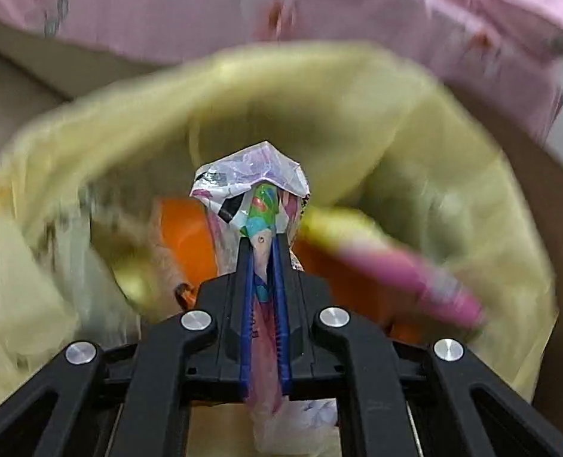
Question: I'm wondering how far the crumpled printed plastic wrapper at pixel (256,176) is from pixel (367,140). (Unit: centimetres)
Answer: 11.9 centimetres

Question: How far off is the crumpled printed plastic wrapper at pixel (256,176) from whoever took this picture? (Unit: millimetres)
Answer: 133 millimetres

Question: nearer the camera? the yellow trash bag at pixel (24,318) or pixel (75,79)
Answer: The yellow trash bag at pixel (24,318)

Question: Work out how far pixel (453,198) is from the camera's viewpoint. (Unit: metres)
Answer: 0.217 metres

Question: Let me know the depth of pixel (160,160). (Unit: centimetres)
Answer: 17.8 centimetres

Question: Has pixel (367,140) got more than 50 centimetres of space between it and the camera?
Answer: No

